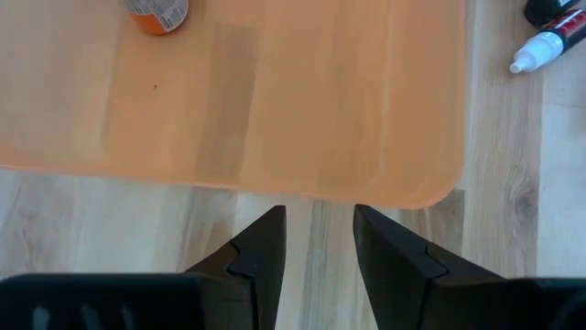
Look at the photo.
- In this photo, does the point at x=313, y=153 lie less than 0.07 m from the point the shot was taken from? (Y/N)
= N
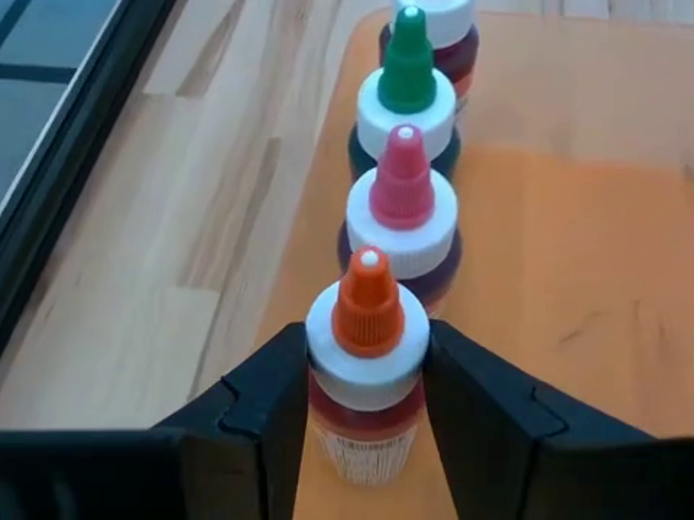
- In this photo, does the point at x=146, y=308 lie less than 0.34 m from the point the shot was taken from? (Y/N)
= Y
